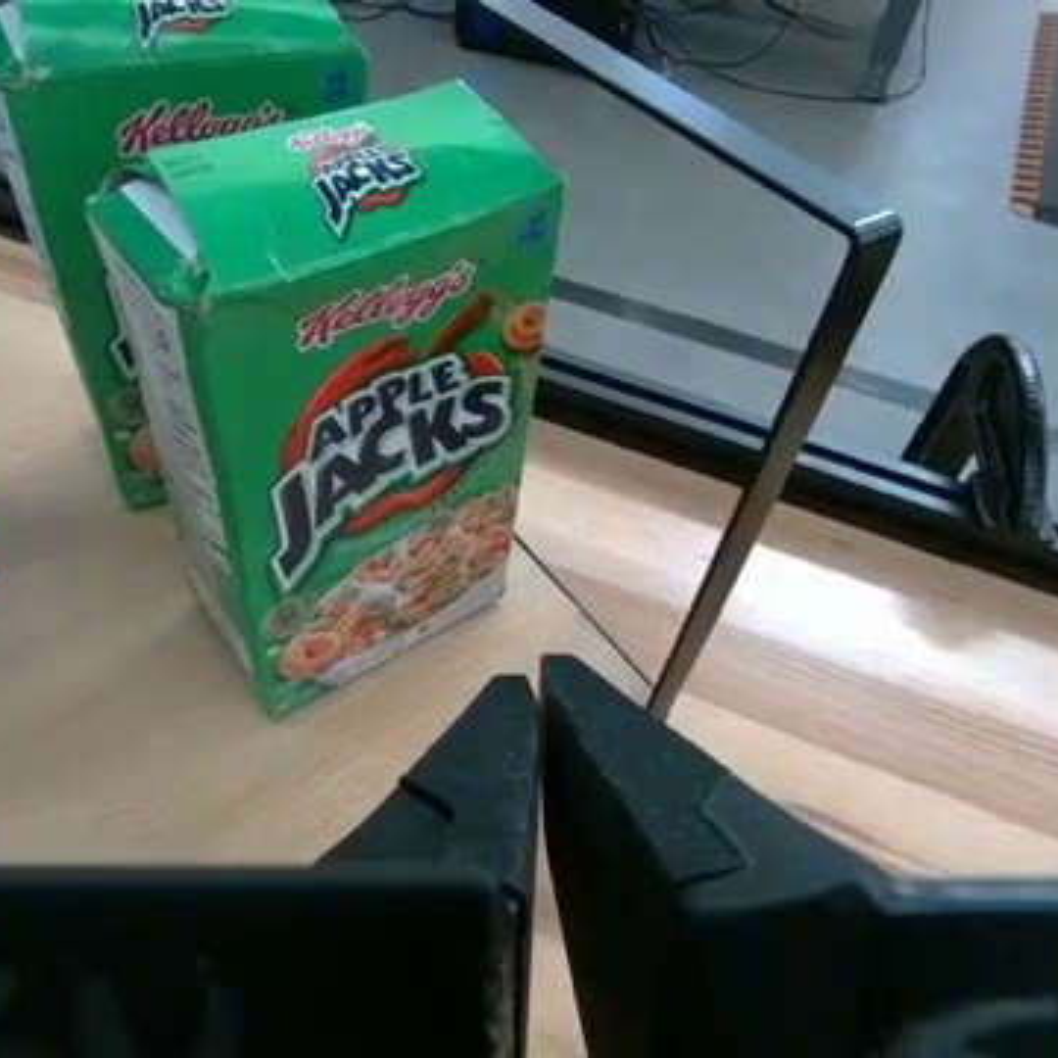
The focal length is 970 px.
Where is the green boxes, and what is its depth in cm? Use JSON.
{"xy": [360, 383], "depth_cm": 17.0}
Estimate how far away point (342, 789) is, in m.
0.220
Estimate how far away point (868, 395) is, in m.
1.637
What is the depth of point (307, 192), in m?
0.151
